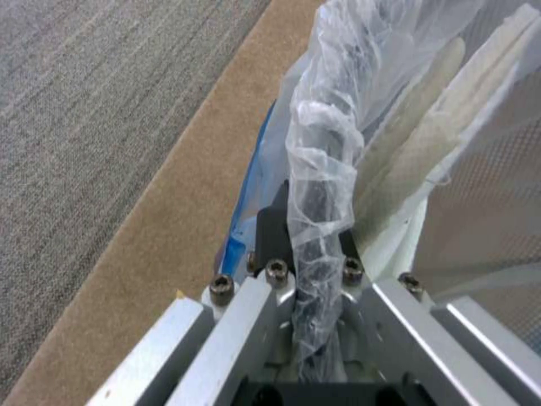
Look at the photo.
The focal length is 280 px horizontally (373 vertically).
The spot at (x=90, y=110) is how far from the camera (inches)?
Around 19.0 inches.
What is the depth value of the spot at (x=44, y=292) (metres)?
Roughly 0.363 metres.
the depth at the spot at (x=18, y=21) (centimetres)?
I'd estimate 53.0 centimetres.
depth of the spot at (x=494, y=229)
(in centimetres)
Close to 18.9 centimetres.
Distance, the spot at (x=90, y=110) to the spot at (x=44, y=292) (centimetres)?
They're about 24.6 centimetres apart.
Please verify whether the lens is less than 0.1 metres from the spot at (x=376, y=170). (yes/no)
No.
